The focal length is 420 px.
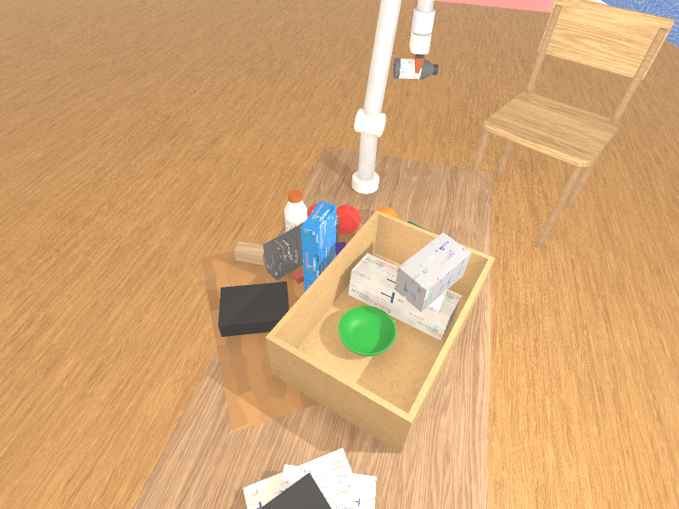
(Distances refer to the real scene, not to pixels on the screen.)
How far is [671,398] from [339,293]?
1.28 metres

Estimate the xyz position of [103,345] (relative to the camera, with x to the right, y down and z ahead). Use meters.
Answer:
(-0.837, 0.323, 1.498)

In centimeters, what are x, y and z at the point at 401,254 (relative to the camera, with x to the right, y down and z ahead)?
(13.8, -0.1, 93.8)

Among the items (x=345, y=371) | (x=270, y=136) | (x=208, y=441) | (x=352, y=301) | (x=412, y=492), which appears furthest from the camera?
(x=270, y=136)

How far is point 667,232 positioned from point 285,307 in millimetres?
2019

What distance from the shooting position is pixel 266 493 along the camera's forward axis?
62.3 centimetres

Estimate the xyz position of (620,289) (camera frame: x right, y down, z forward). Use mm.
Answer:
(1153, 144, 1732)

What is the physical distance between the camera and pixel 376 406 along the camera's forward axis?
24.41 inches

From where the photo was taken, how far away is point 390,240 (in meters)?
0.93

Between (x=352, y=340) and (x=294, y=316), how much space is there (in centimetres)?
14.6

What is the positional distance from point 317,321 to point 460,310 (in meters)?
0.30

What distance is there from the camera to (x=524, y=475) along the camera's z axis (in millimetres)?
1232

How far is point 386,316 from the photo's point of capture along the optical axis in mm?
824

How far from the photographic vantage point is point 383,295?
83.2cm

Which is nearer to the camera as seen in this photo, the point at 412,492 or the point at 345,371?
the point at 412,492

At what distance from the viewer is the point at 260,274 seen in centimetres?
93.5

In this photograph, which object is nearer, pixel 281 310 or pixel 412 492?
pixel 412 492

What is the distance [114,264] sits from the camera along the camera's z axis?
1766 mm

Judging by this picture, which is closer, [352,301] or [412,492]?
[412,492]

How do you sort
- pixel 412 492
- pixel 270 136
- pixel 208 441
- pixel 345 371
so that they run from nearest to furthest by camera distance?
1. pixel 412 492
2. pixel 208 441
3. pixel 345 371
4. pixel 270 136

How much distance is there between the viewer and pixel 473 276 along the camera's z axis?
2.842ft

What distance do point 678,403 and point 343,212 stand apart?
4.341 ft

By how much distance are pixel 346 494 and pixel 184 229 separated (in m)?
1.56
